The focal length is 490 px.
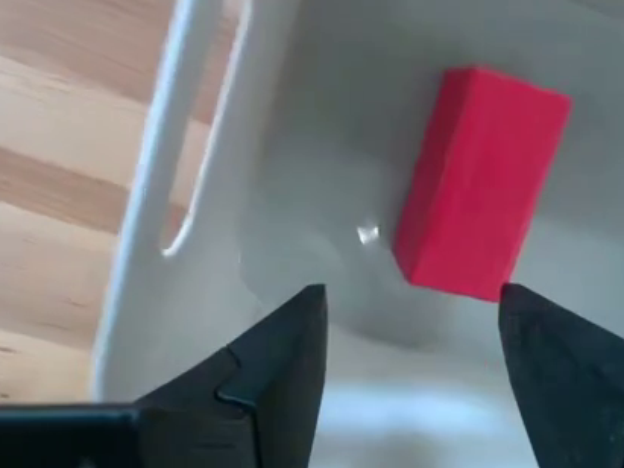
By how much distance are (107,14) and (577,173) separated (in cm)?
16.3

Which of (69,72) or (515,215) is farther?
(69,72)

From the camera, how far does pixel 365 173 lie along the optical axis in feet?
0.55

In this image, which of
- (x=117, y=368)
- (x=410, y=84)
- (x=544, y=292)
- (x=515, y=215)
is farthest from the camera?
(x=544, y=292)

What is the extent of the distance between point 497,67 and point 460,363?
4.32 inches

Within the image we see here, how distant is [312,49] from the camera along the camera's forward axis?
0.505ft

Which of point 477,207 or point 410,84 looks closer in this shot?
point 477,207

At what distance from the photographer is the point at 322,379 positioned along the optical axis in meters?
0.10

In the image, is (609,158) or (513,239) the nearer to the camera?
(513,239)

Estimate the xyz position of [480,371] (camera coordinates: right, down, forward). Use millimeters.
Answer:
(66, 54, 186)

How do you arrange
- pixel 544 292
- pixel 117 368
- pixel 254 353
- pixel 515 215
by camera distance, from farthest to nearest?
pixel 544 292
pixel 515 215
pixel 117 368
pixel 254 353

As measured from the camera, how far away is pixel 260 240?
17.4 centimetres

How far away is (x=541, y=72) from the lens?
0.15 metres

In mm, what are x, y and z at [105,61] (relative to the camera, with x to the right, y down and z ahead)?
(-64, -54, 159)

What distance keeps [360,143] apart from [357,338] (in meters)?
0.07

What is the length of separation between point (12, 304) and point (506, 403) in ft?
0.60

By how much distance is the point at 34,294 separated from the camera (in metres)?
0.18

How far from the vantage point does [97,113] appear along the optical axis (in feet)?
0.54

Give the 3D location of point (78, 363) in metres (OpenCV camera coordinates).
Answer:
(-0.083, 0.046, 0.187)

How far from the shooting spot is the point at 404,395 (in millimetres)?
189

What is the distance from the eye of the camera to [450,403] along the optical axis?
18.9cm

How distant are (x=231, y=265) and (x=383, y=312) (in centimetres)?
5.7

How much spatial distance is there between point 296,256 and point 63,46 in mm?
98
